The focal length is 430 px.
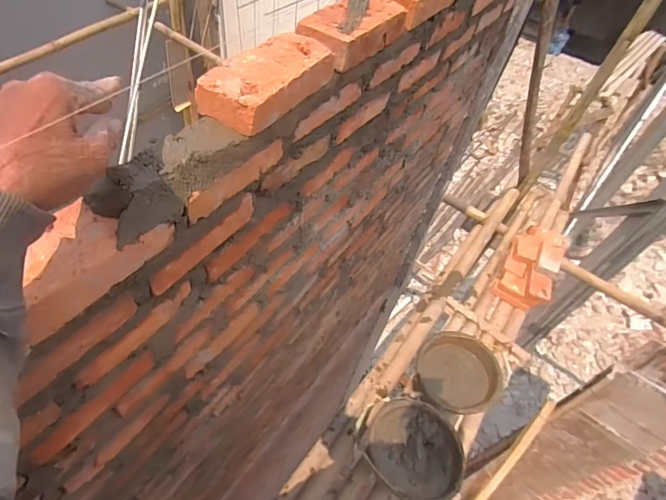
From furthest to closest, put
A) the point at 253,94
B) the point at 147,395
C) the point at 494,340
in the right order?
the point at 494,340, the point at 147,395, the point at 253,94

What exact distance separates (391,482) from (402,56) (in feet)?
3.449

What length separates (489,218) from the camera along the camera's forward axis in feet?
6.802

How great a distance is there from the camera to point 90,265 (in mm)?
348

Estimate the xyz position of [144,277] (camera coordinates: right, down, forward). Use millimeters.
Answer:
(-186, 27, 414)

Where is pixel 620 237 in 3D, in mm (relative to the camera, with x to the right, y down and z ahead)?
(1529, -74, 2444)

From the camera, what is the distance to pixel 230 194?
46.0cm

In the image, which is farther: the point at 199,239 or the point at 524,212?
the point at 524,212

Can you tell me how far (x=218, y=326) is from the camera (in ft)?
2.029

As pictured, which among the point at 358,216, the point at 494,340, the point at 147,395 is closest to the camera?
the point at 147,395

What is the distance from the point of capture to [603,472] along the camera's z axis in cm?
204.5

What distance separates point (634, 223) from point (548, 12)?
5.177ft

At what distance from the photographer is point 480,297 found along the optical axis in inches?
70.84

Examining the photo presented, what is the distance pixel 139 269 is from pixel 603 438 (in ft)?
7.011

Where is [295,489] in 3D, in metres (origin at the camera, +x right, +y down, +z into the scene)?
(-0.116, 0.705, 1.321)

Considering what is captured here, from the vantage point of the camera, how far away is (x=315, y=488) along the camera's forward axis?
4.337 feet

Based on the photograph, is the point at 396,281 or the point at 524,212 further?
the point at 524,212

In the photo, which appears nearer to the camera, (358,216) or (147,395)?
(147,395)

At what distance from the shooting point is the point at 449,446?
1.307 metres

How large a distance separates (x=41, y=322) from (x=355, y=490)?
1.222 m

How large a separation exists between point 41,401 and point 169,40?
2.654 m

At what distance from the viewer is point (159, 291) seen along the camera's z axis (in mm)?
449

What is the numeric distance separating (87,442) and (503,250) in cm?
181.5
